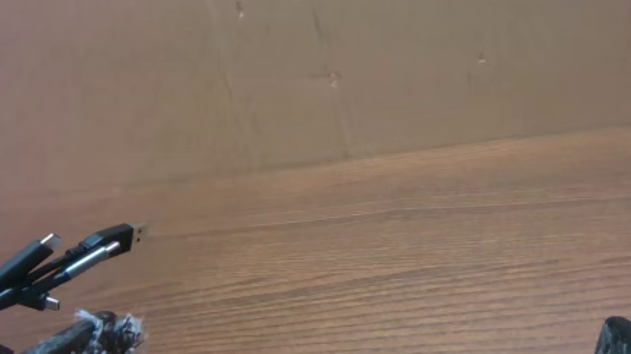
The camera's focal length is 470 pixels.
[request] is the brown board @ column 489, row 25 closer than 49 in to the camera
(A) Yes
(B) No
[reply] A
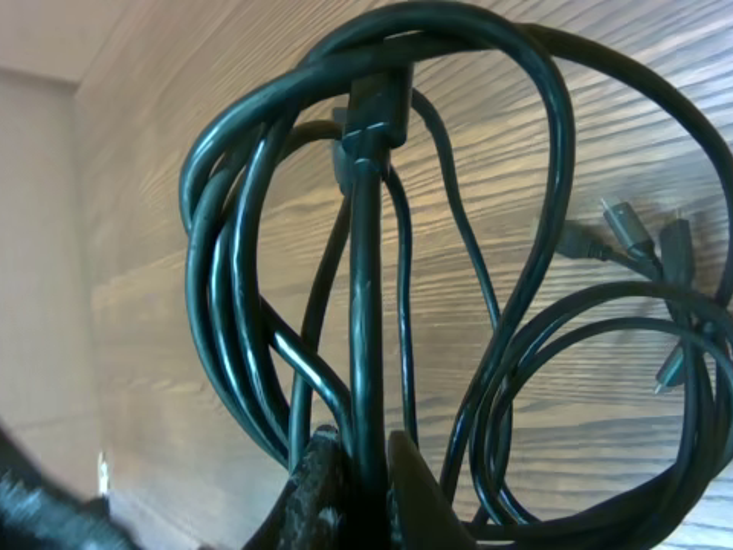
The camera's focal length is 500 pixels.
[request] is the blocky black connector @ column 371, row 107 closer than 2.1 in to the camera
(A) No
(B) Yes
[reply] A
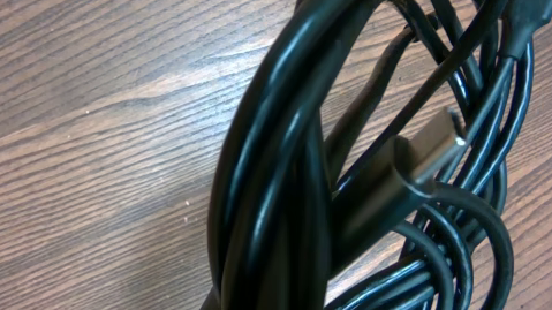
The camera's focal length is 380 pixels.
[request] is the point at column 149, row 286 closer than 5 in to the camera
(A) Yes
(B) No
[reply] B
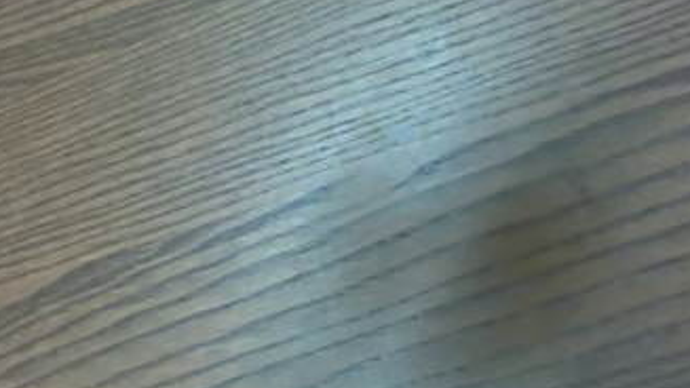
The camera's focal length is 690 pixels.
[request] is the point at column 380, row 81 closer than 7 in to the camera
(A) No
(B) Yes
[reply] A
